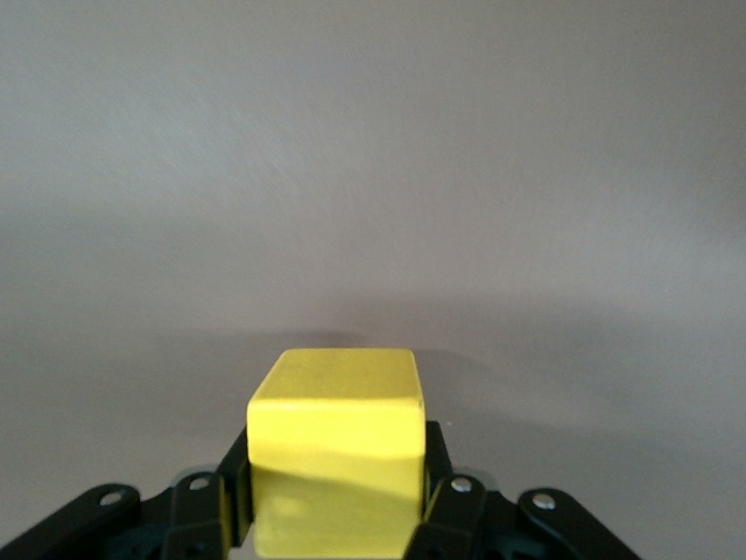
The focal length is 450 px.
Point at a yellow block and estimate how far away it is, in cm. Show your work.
Position in the image: (337, 432)
Opposite edges: (247, 453), (424, 453)
Span in pixels = 424 - 247 = 177 px
Real span ~ 5.0 cm
Distance = focal length * real span / span in pixels = 450 * 5.0 / 177 = 12.7 cm
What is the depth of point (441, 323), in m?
0.202
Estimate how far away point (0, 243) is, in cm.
20.3
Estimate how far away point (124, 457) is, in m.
0.213
